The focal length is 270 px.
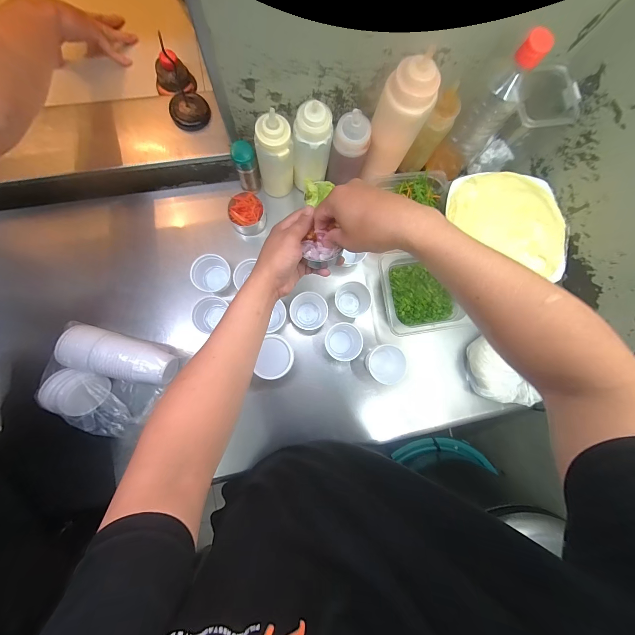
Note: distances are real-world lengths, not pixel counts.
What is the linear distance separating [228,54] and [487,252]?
0.397m

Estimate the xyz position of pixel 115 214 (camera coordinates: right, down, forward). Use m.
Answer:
(-0.404, -0.206, 0.548)

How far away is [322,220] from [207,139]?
0.347 meters

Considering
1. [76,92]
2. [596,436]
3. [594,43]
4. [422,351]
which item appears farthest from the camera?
[422,351]

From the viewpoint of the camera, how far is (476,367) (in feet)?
1.770

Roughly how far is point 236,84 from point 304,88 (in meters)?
0.101

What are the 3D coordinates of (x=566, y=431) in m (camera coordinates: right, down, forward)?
(0.218, 0.100, 0.240)

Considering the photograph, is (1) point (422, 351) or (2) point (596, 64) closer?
(2) point (596, 64)

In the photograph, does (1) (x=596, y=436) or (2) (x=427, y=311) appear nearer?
(1) (x=596, y=436)

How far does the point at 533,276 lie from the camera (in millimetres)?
248

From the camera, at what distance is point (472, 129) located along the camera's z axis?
0.480 m

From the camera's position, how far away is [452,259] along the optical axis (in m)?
0.256

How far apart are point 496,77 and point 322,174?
0.302 metres

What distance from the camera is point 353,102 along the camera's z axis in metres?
0.463

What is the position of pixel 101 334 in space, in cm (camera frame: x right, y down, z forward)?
(-35.9, 2.8, 45.6)

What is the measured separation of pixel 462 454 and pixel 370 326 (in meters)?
0.528

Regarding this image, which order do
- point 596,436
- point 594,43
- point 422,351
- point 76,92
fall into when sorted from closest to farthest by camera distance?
point 596,436, point 594,43, point 76,92, point 422,351

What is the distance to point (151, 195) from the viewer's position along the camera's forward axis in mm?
553

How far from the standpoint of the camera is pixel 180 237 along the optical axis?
1.801 ft

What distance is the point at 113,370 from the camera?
0.451 meters

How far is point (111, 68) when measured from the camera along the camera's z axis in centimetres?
53.0

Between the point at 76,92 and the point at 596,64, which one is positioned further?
the point at 76,92

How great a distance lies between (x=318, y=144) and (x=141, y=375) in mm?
480
